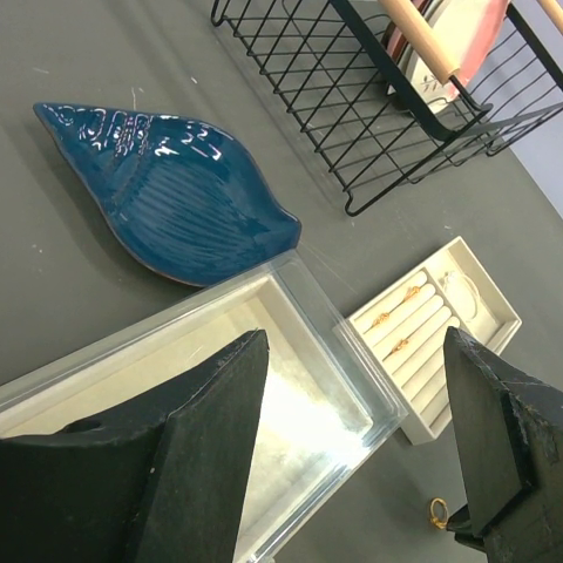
Q: How far is the fingertip position from the tray at (330, 411)?
1: 0.111 m 2: 0.063 m 3: 0.196 m
A: 3
